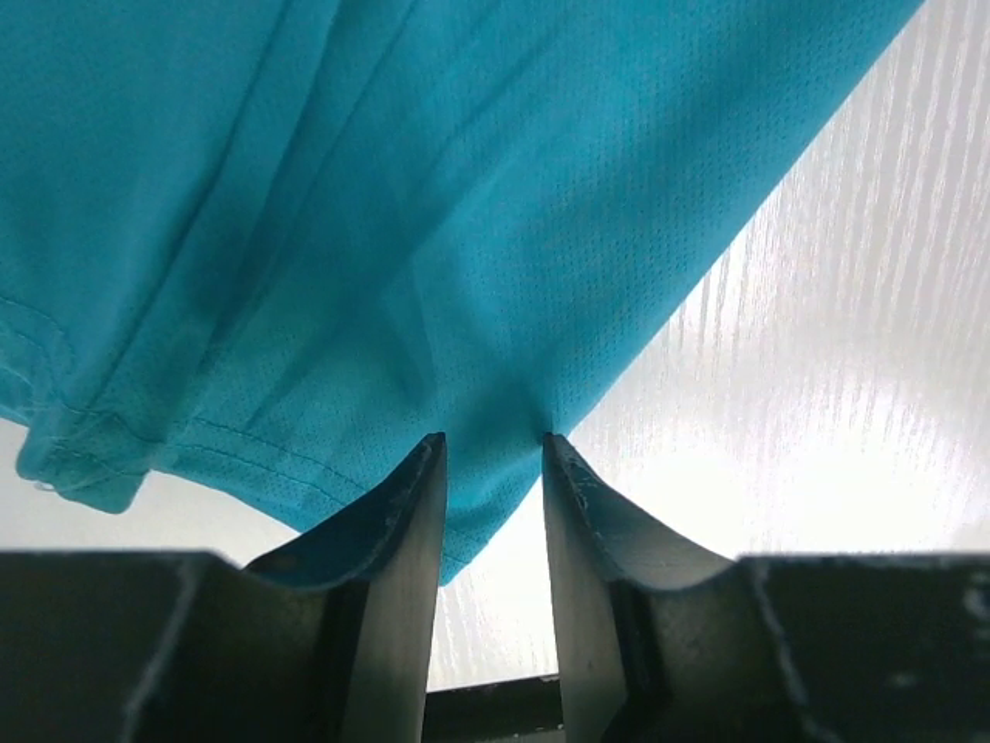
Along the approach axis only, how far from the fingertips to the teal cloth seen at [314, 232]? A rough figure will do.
Close to 0.03 meters.
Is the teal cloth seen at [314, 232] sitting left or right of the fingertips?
It's left for the teal cloth seen at [314, 232].
